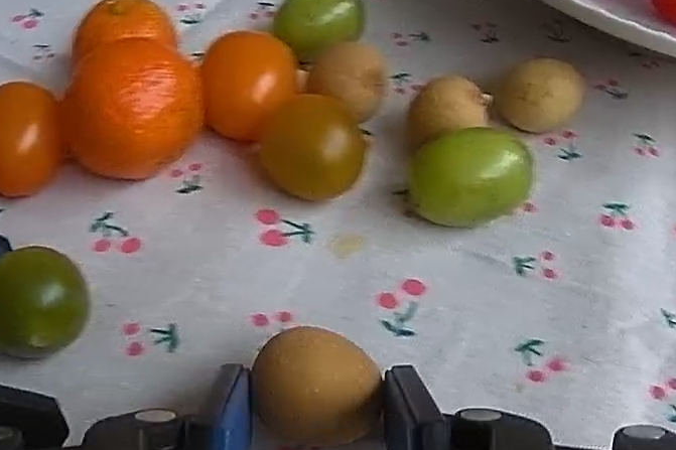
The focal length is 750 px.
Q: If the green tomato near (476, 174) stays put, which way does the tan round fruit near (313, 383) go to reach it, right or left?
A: Right.
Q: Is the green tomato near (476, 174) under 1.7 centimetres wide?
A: No.
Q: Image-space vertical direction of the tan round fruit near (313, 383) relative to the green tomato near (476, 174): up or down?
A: Down.
